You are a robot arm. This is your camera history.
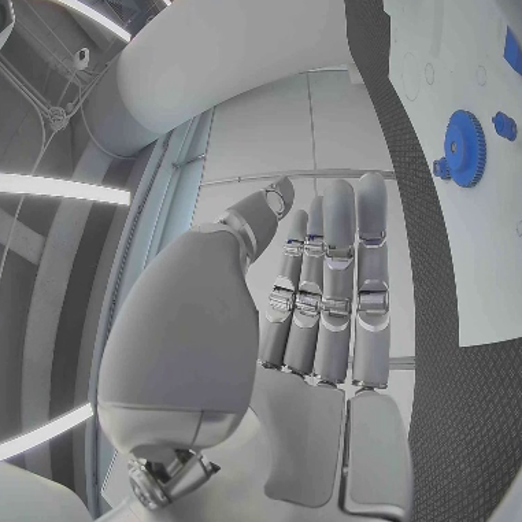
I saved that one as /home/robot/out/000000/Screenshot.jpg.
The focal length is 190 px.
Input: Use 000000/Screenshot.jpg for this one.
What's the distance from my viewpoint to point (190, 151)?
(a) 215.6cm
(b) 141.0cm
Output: a
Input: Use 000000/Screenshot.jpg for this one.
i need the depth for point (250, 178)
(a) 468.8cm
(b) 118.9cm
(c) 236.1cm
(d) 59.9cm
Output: b
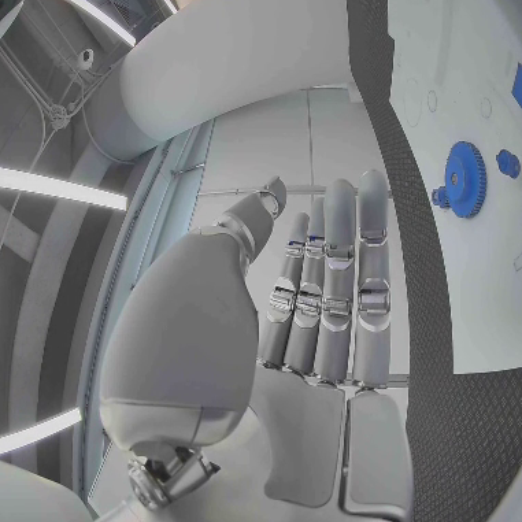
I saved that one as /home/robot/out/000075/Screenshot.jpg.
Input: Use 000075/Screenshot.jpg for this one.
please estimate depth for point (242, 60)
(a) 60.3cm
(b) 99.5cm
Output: b
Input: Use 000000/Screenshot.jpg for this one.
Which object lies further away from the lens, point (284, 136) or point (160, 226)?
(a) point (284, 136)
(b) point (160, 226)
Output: b
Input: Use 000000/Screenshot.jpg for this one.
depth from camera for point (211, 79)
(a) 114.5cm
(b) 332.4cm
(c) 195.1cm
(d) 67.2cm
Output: a
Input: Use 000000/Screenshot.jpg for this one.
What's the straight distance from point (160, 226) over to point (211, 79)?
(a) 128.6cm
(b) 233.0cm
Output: a
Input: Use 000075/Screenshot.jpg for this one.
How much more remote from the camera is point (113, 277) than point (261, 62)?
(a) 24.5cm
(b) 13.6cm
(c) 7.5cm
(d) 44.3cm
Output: a
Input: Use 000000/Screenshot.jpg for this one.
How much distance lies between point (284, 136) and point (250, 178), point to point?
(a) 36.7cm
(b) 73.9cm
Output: a
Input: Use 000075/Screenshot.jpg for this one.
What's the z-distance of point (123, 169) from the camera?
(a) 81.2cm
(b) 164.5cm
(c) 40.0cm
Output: b
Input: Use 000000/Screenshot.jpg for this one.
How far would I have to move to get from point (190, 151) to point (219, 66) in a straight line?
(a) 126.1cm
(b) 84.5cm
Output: a
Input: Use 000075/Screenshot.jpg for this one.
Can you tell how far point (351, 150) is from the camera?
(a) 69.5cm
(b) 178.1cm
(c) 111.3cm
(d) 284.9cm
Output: c
